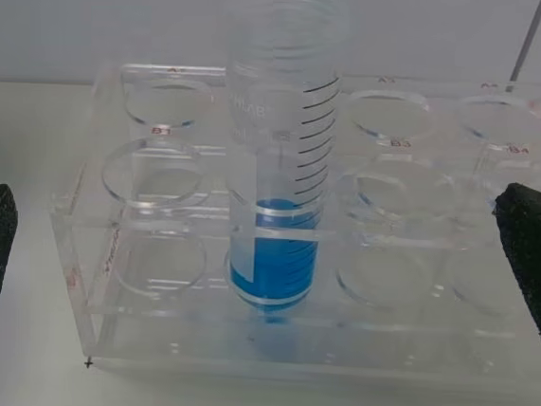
Find the distance between the spot at pixel (312,399) and the camera. No need to be exact. Answer in a sentence.
Answer:
The spot at pixel (312,399) is at a depth of 214 mm.
I want the one farther from the camera, the spot at pixel (427,333) or the spot at pixel (414,62). Answer in a sentence.
Answer:
Of the spot at pixel (427,333) and the spot at pixel (414,62), the one farther from the camera is the spot at pixel (414,62).
how far is the spot at pixel (90,383) from the spot at pixel (386,10) in real life
No need to be exact. Reply in plain English.
Answer:
Straight-line distance, the spot at pixel (386,10) to the spot at pixel (90,383): 219 mm.
Give an estimate of the distance between the spot at pixel (312,399) and the spot at pixel (414,62). No need to be exact. Reply in plain English.
Answer:
Straight-line distance, the spot at pixel (312,399) to the spot at pixel (414,62): 188 mm.
